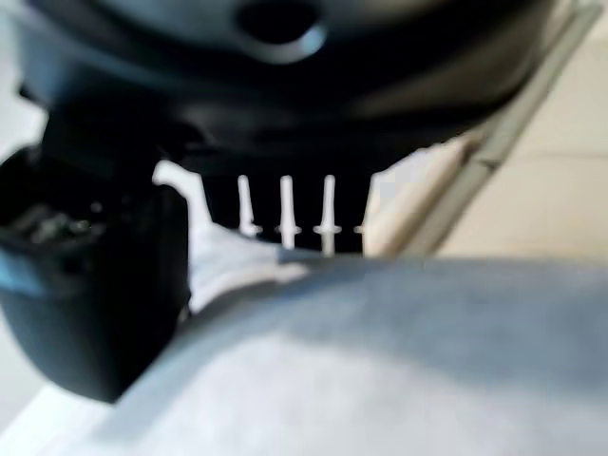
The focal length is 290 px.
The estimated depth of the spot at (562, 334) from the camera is 6.5 centimetres.
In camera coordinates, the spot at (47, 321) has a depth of 6.5 centimetres.
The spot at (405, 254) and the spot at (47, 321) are 43.0 centimetres apart.
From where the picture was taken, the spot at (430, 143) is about 6.7 centimetres away.
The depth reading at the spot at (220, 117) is 5.7 centimetres.
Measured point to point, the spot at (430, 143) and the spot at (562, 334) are 5.4 centimetres apart.
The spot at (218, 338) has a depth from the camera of 7.4 centimetres.
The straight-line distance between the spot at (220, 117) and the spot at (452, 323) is 6.9 centimetres.
